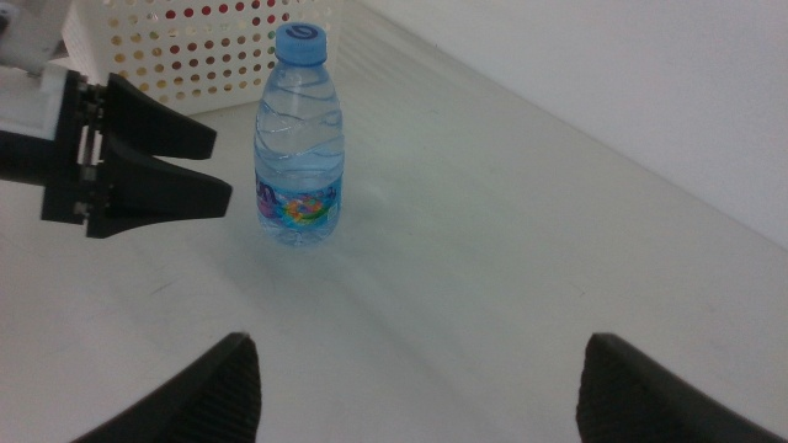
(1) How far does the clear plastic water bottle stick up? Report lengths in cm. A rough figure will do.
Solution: 17
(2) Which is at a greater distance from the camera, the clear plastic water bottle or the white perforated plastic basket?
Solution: white perforated plastic basket
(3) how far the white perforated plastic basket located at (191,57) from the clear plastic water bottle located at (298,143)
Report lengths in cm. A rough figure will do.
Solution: 20
